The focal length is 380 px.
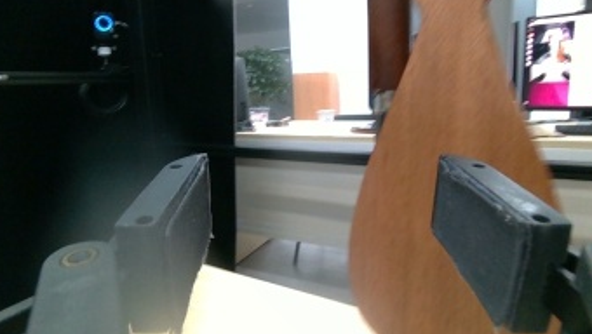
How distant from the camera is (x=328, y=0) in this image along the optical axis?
14.137 ft

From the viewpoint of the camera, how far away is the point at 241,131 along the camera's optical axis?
1.81 metres

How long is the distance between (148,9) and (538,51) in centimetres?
145.5

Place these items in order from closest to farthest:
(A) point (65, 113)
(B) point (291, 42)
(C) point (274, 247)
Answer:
(A) point (65, 113)
(C) point (274, 247)
(B) point (291, 42)

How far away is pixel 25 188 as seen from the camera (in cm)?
118.7

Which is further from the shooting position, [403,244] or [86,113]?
[86,113]

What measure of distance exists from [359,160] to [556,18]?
93.2cm

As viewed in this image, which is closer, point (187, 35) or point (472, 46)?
point (472, 46)

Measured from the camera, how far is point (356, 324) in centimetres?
48.1

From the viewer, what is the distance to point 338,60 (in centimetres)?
434.3

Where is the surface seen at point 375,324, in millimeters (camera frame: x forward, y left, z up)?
(151, -31, -62)

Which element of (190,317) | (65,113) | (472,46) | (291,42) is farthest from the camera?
(291,42)

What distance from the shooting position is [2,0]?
109.1 cm

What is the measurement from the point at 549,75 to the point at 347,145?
801mm

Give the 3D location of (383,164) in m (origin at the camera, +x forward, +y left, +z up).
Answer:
(0.138, -0.032, 0.001)

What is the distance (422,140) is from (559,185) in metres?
1.36

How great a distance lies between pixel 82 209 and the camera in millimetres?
1366

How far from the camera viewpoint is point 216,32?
131.6 cm

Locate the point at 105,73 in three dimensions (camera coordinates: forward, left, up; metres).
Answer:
(1.371, 0.706, 0.346)

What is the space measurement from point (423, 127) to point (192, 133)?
1387 millimetres

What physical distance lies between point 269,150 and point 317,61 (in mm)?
3440

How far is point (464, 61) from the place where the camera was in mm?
118

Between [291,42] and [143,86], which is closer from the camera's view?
[143,86]
